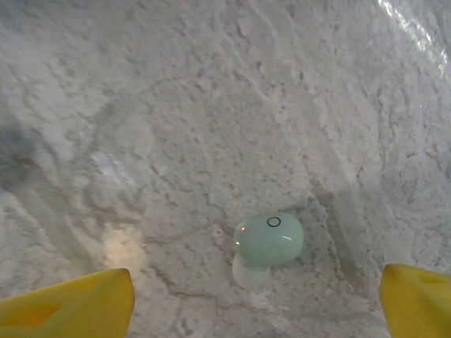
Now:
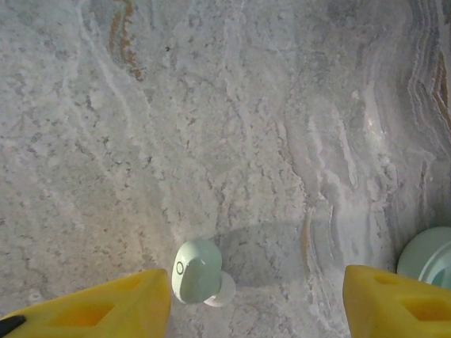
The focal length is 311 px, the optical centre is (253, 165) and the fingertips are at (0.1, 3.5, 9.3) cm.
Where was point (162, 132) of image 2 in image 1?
[309, 45]
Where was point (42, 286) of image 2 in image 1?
[222, 222]
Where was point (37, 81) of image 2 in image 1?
[194, 20]
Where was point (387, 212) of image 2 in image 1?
out of view
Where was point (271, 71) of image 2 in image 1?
out of view
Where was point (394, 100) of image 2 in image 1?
out of view
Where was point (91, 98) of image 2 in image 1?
[240, 26]
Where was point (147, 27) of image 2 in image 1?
out of view
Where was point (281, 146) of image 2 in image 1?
[434, 36]
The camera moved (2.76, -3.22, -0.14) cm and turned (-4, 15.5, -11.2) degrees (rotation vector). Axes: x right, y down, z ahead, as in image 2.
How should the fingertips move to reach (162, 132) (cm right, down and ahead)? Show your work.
In image 1: (309, 45)
Lens distortion: small
Without the rotation = (309, 45) rotated by (4, -15.5, 11.2) degrees = (250, 28)
Disparity in y = 28 - 132 = -104 px
Pixels from centre = 28 - 165 = -137 px
Depth = (focal length * move down - pixels from centre * move ahead) / disparity = (311 * (-3.22) - (-137) * (-0.14)) / (-104) = (-1001.42 - 19.18) / (-104) = -1020.6 / (-104) = 9.8 cm
Right of the camera = (x - centre x) * depth / focal length = (162 - 253) * 9.8 / 311 = -2.9 cm
Down from the camera = (y - centre y) * depth / focal length = (132 - 165) * 9.8 / 311 = -1.0 cm
Offset = (right, down, depth) - fingertips = (-2.9, -1.0, 9.8) - (0.1, 3.5, 9.3) = (-3.0, -4.5, 0.5) cm
Between the fingers? no
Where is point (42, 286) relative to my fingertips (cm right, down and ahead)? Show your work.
In image 1: (222, 222)
Lens distortion: small
Without the rotation = (222, 222) rotated by (4, -15.5, 11.2) degrees = (124, 187)
Disparity in y = 187 - 286 = -99 px
Pixels from centre = 187 - 165 = 22 px
Depth = (focal length * move down - pixels from centre * move ahead) / disparity = (311 * (-3.22) - 22 * (-0.14)) / (-99) = (-1001.42 - (-3.08)) / (-99) = -998.34 / (-99) = 10.1 cm
Right of the camera ~ -7.0 cm
Down from the camera ~ 4.0 cm
Offset = (right, down, depth) - fingertips = (-7.0, 4.0, 10.1) - (0.1, 3.5, 9.3) = (-7.1, 0.5, 0.8) cm
Between the fingers? no
